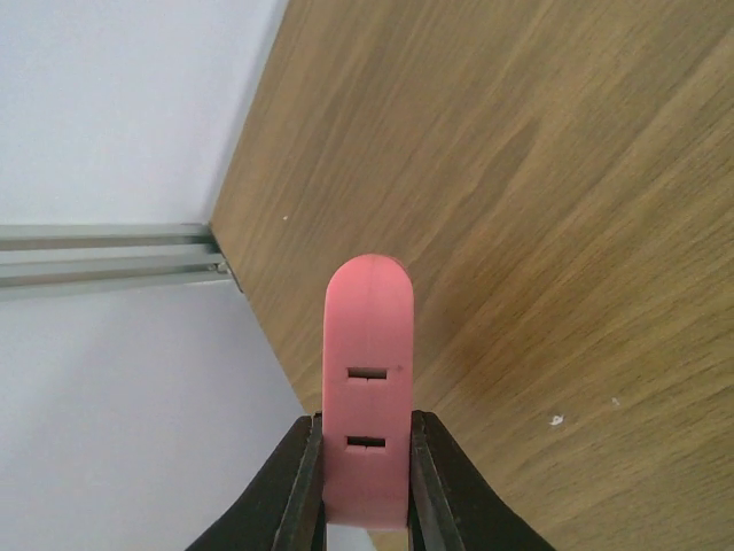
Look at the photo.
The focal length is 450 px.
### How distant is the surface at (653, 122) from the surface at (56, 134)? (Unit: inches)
Roughly 9 inches in a straight line.

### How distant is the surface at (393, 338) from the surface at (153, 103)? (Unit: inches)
Roughly 8 inches in a straight line.

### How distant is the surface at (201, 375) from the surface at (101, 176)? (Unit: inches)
Roughly 5 inches in a straight line.

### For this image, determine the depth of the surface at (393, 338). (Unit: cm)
The surface at (393, 338) sits about 8 centimeters away.

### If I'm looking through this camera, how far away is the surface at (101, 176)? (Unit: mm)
Around 240 millimeters.

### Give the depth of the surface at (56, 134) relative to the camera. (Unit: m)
Depth: 0.21 meters.

